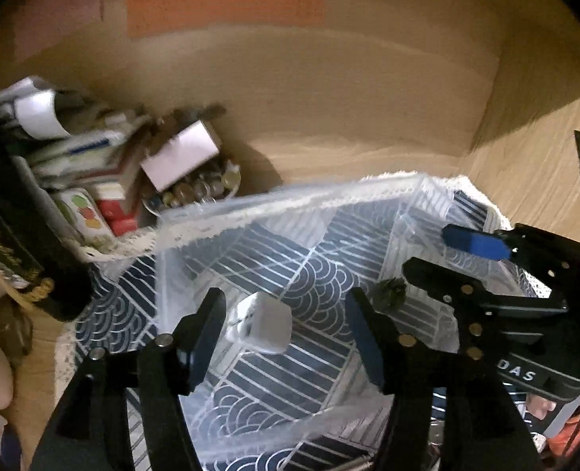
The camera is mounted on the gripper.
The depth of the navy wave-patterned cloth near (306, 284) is 216 millimetres.
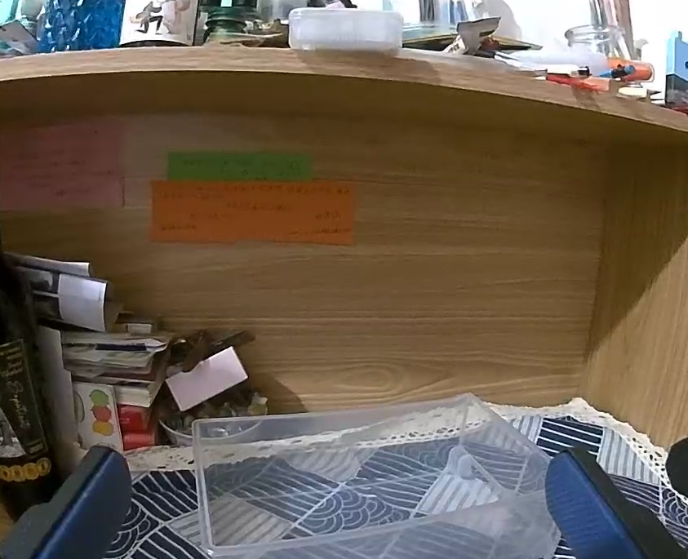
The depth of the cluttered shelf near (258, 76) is 280 millimetres.
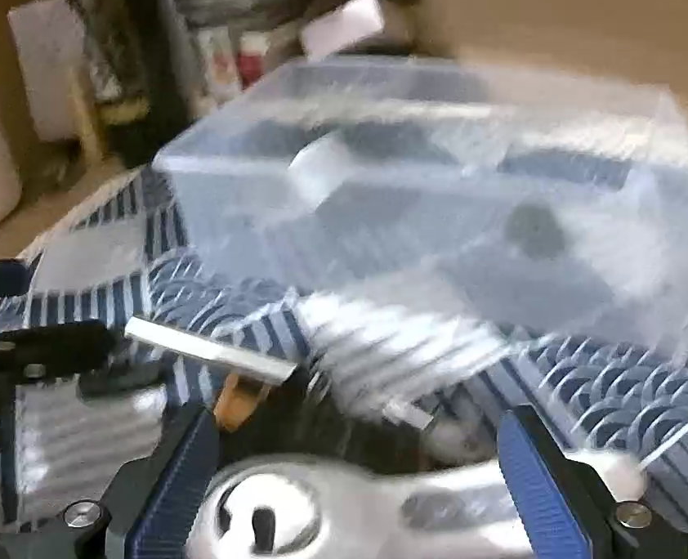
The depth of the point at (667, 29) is 303 millimetres.
